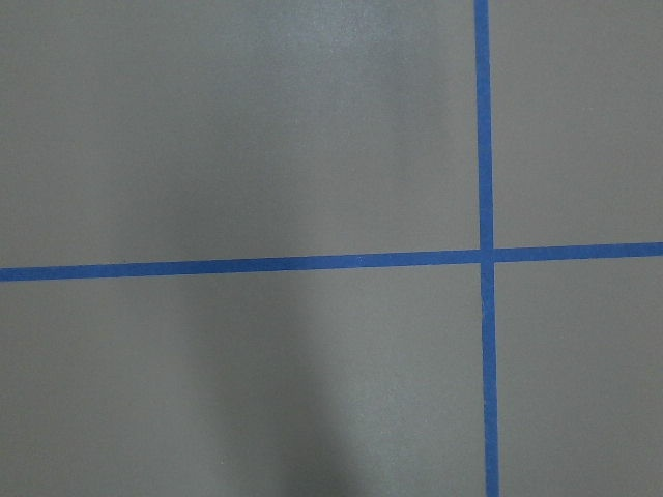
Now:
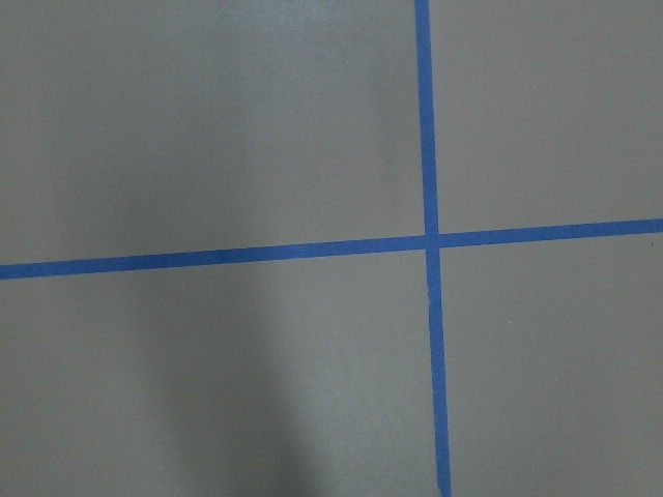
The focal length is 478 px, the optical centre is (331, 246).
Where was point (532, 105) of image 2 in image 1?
[590, 124]
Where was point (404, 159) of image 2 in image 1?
[461, 176]
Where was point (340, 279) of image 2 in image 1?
[396, 289]
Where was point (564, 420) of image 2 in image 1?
[614, 436]
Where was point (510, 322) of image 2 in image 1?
[562, 337]
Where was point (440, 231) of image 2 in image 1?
[495, 246]
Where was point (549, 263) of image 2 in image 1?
[603, 280]
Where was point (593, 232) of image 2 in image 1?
[648, 250]
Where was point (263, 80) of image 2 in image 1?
[328, 98]
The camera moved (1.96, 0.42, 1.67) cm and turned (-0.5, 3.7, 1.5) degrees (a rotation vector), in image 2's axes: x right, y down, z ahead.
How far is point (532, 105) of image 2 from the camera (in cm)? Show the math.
Match in image 1: (590, 124)
Lens distortion: small
Without the rotation = (590, 124) rotated by (0.5, -3.7, -1.5) degrees = (549, 117)
Disparity in x = 549 − 532 = 17 px
Pixels from centre = 549 − 331 = 218 px
Depth = (focal length × move right − pixels from centre × move ahead) / disparity = (478 × 1.96 − 218 × 1.67) / 17 = (936.88 − 364.06) / 17 = 572.82 / 17 = 33.7 cm
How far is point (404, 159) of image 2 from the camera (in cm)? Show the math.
Match in image 1: (461, 176)
Lens distortion: small
Without the rotation = (461, 176) rotated by (0.5, -3.7, -1.5) degrees = (427, 170)
Disparity in x = 427 − 404 = 23 px
Pixels from centre = 427 − 331 = 96 px
Depth = (focal length × move right − pixels from centre × move ahead) / disparity = (478 × 1.96 − 96 × 1.67) / 23 = (936.88 − 160.32) / 23 = 776.56 / 23 = 33.8 cm
